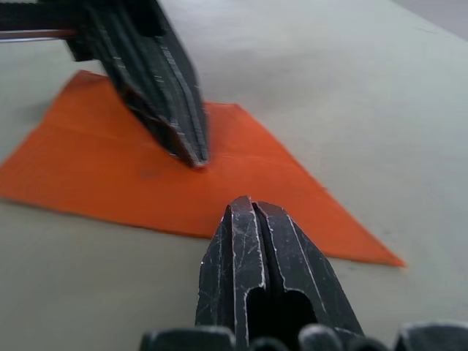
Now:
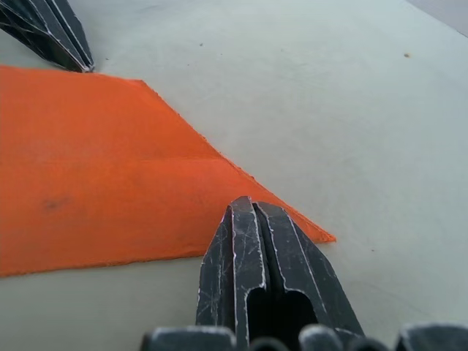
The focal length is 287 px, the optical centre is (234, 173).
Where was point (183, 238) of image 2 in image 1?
hidden
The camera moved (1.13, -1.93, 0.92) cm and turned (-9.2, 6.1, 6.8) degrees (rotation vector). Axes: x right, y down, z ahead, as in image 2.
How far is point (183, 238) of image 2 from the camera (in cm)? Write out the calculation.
Match in image 1: hidden, so can't triangulate
Estimated depth ≈ 9.8 cm
